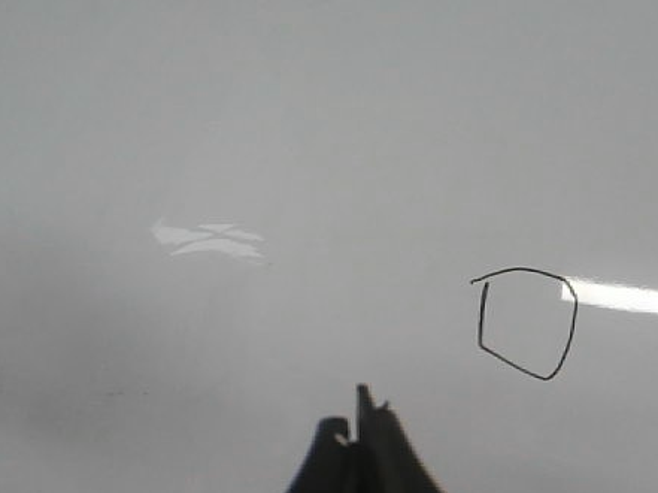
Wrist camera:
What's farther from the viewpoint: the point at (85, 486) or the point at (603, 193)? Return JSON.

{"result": "point at (85, 486)"}

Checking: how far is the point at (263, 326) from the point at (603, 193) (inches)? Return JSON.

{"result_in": 8.7}

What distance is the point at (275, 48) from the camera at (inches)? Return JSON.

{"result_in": 19.6}

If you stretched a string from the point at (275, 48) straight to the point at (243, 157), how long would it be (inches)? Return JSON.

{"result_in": 3.0}

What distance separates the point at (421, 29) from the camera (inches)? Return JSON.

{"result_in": 18.2}

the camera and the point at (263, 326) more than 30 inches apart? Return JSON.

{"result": false}

